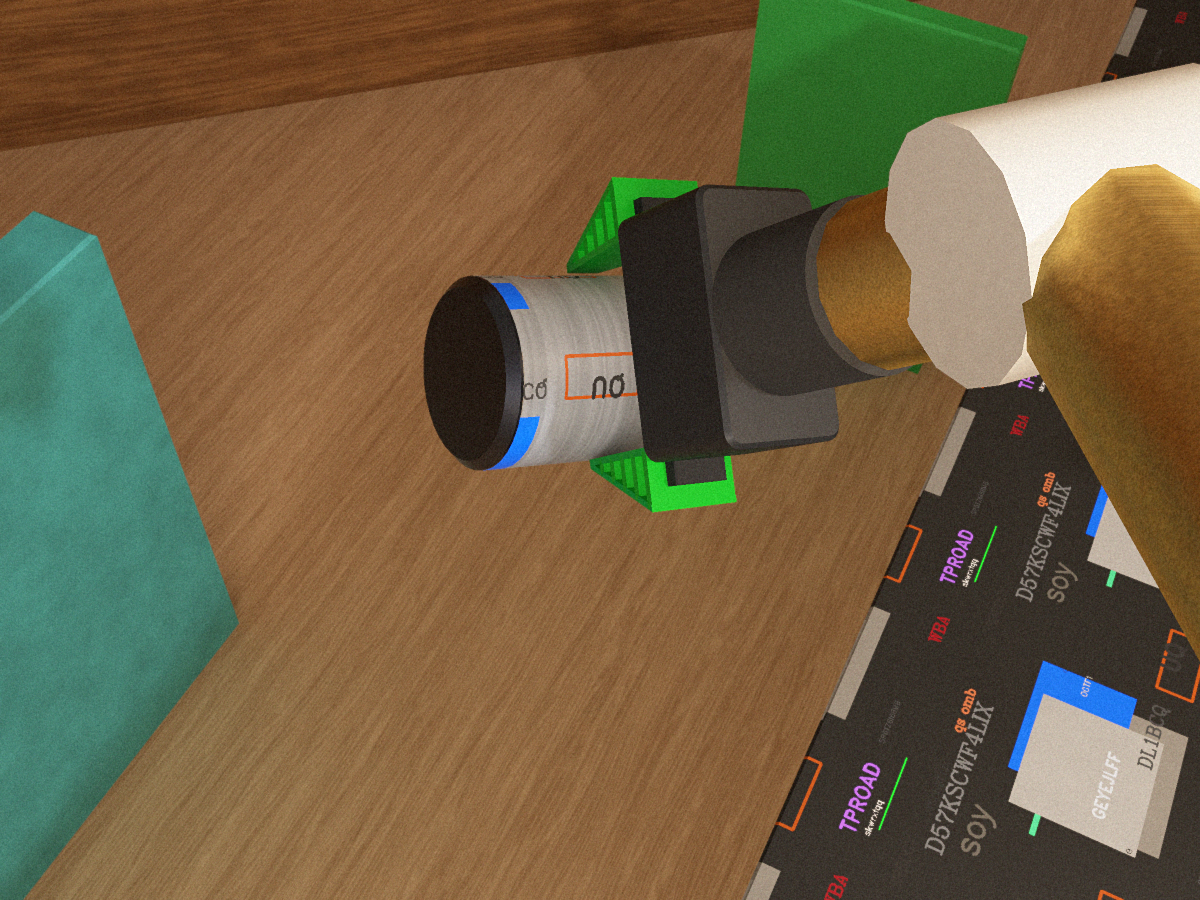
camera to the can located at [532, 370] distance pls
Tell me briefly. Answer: It's roughly 0.48 m from the lens.
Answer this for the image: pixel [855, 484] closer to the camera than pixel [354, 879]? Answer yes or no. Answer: no
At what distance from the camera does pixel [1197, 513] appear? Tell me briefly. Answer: 0.23 m, roughly.
